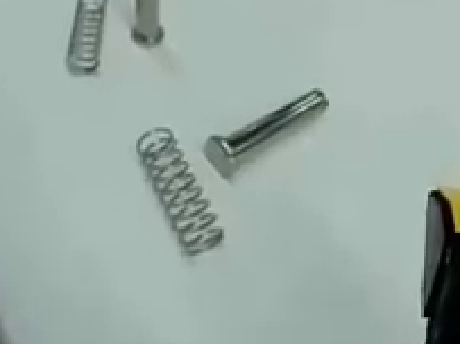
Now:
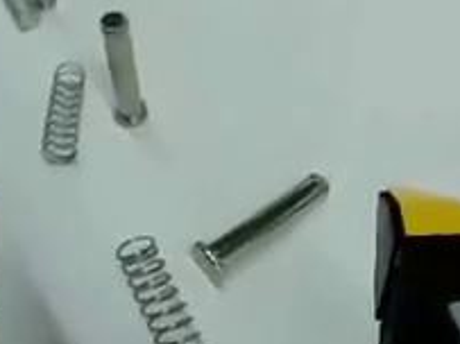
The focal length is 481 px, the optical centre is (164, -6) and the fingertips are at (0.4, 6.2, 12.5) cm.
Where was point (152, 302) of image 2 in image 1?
[170, 188]
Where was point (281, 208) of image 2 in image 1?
[288, 111]
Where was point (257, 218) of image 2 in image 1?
[267, 119]
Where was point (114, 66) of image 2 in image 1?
out of view
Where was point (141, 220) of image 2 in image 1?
[159, 120]
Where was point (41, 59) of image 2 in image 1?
out of view
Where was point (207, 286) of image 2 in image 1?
[219, 179]
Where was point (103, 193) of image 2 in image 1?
[123, 99]
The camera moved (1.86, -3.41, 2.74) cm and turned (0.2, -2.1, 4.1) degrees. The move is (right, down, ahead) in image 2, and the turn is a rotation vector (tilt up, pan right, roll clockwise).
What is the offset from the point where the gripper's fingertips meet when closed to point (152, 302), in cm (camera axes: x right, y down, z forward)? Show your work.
In image 1: (170, 188)
Lens distortion: too large to triangulate
Depth: about 14.5 cm
Right of the camera: about -0.4 cm
Down from the camera: about 10.9 cm
From the fingertips = (right, down, depth) - fingertips = (-0.4, 10.9, 14.5) - (0.4, 6.2, 12.5) = (-0.8, 4.7, 2.0) cm
Would closing now pinch that exact spot? no
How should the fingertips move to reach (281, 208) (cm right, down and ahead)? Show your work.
In image 1: (288, 111)
Lens distortion: too large to triangulate
Depth: about 16.5 cm
Right of the camera: about 4.4 cm
Down from the camera: about 8.1 cm
From the fingertips = (right, down, depth) - fingertips = (4.4, 8.1, 16.5) - (0.4, 6.2, 12.5) = (4.0, 1.9, 4.0) cm
Would closing now pinch that exact spot? no
